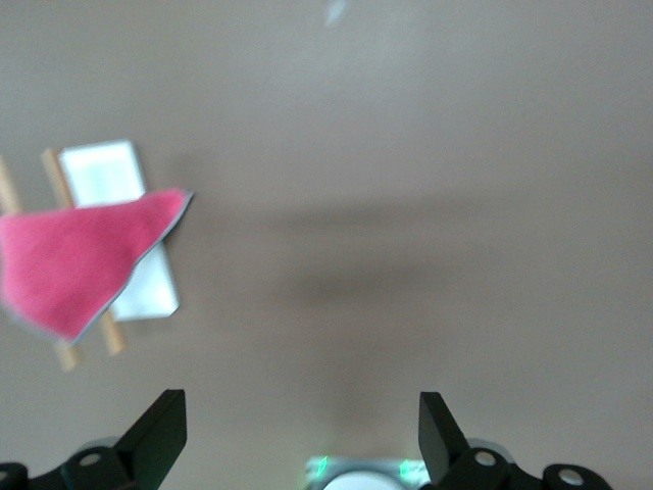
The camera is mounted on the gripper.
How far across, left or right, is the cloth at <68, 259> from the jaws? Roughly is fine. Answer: 11 inches left
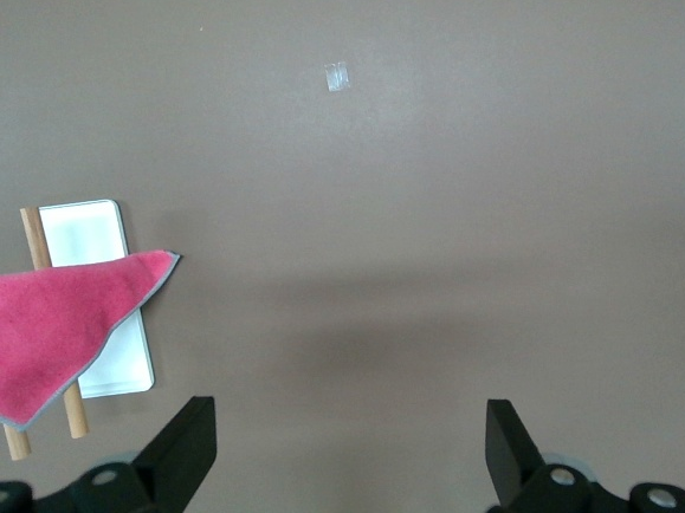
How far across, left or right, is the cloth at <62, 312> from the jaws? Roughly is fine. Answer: 12 inches left
